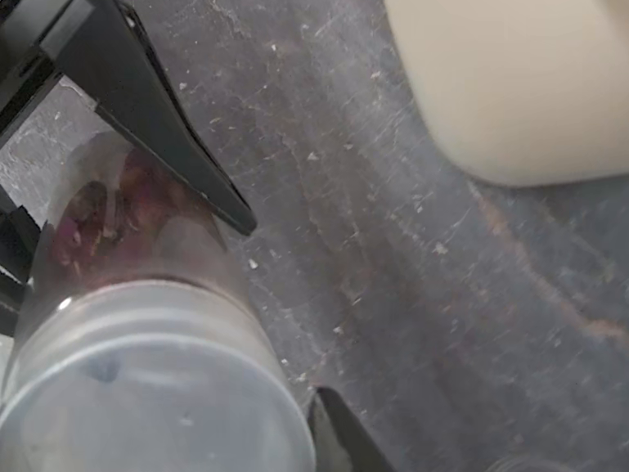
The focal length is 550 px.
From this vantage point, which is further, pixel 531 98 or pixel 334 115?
pixel 334 115

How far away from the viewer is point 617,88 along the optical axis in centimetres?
25.3

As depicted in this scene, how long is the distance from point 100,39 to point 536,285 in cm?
32.3

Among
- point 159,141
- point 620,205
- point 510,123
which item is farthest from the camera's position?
point 620,205

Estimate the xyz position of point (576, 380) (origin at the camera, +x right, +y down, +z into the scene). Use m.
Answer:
(0.134, 0.068, 0.377)

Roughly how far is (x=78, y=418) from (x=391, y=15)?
13.84 inches

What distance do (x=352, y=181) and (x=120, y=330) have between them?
292 millimetres

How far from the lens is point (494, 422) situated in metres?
0.361

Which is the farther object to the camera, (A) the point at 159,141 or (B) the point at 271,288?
(B) the point at 271,288

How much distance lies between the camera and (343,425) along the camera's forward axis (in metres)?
0.094

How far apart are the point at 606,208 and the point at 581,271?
0.143 feet

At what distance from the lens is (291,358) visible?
0.339 meters

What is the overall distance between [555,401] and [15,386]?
34.0cm

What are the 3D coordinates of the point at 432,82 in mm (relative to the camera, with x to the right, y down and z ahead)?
(66, -87, 350)

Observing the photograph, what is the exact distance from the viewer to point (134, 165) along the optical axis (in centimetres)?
15.1

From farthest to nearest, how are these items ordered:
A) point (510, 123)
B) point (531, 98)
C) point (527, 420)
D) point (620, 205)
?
point (620, 205)
point (527, 420)
point (510, 123)
point (531, 98)

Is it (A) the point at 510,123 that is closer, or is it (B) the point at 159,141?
(B) the point at 159,141

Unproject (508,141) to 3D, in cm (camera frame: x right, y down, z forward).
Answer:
(9.6, -4.9, 32.6)

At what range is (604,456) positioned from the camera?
0.372m

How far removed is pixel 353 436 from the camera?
92 millimetres

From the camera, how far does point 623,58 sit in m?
0.238

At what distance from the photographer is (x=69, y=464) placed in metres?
0.087

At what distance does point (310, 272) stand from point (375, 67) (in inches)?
5.52
